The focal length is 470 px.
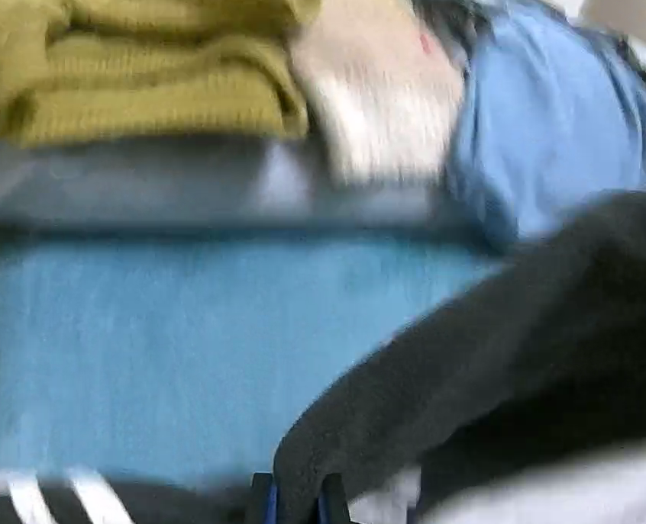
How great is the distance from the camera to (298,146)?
0.818 ft

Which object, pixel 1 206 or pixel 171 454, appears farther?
pixel 1 206

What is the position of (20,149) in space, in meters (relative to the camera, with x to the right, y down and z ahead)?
(-0.146, -0.064, 0.195)

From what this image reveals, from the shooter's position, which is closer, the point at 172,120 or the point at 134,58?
the point at 172,120

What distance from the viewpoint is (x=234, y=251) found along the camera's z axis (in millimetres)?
257

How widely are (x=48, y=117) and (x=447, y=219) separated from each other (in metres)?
0.236

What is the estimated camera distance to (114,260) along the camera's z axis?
238 millimetres

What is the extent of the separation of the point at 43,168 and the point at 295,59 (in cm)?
14.0

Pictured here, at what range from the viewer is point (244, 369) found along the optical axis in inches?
8.31

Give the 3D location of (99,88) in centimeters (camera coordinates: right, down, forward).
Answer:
(-11.8, -10.2, 22.6)

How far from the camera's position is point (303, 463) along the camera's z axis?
10.3 centimetres

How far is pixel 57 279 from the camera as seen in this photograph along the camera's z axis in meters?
0.223

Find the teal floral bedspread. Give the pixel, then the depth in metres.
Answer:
[145, 346], 0.208 metres

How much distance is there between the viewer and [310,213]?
262 mm

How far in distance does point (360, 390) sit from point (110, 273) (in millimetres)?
171

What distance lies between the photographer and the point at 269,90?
21.4 centimetres

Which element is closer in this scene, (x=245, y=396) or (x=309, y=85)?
(x=245, y=396)

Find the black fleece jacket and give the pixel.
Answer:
(550, 331)

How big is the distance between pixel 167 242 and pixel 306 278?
0.261ft
